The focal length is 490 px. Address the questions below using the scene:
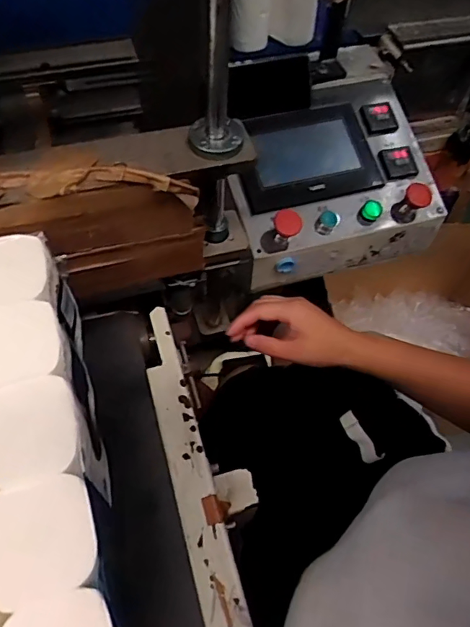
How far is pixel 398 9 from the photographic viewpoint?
2.871 ft

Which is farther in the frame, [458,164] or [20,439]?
[458,164]

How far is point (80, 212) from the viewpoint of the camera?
453 millimetres

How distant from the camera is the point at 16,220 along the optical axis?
0.437 metres

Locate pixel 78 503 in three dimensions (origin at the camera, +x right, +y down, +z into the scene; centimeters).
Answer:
(-10.4, 12.6, 32.7)

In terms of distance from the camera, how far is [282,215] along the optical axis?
0.667 meters

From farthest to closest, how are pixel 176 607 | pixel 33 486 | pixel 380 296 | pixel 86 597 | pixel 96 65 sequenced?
pixel 380 296 > pixel 96 65 > pixel 176 607 > pixel 33 486 > pixel 86 597

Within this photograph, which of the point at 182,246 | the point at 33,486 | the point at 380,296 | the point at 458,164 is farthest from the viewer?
the point at 380,296

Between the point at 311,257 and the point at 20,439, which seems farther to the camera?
the point at 311,257

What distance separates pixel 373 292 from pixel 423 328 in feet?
0.683

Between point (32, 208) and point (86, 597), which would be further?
point (32, 208)

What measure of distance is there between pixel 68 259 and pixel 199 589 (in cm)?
32.8

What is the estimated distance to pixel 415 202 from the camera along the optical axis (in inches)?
27.99

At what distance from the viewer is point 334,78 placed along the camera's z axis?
0.804m

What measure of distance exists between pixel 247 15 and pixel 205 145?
45.6cm

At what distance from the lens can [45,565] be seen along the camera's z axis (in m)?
0.305

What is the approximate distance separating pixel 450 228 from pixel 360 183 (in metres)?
0.622

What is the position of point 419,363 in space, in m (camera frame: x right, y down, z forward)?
(0.193, 0.052, 0.515)

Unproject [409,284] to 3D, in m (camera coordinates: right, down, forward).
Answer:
(0.485, -0.081, 1.364)

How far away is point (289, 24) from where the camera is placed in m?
0.819

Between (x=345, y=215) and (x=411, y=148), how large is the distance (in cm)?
16.2

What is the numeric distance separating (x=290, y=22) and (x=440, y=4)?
0.299 m

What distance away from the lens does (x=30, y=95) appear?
583 millimetres
